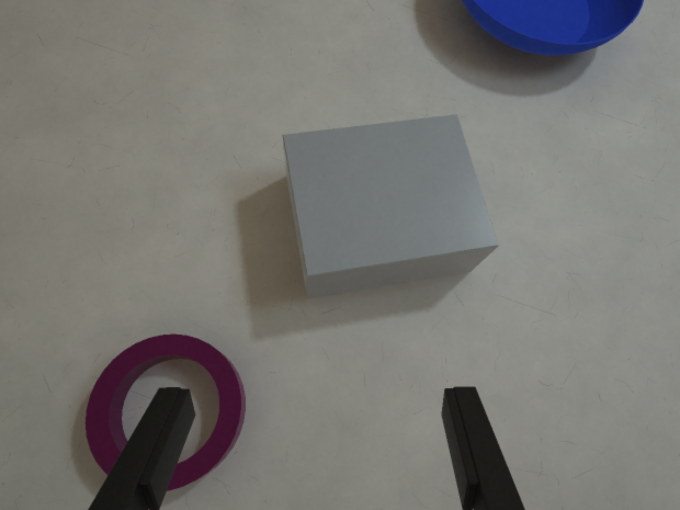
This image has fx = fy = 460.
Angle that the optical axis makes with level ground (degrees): 70
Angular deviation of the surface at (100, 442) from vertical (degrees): 90
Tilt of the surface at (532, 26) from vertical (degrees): 90
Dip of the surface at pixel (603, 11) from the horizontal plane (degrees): 42
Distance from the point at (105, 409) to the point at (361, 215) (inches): 8.9
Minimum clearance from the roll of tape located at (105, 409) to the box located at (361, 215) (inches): 3.1
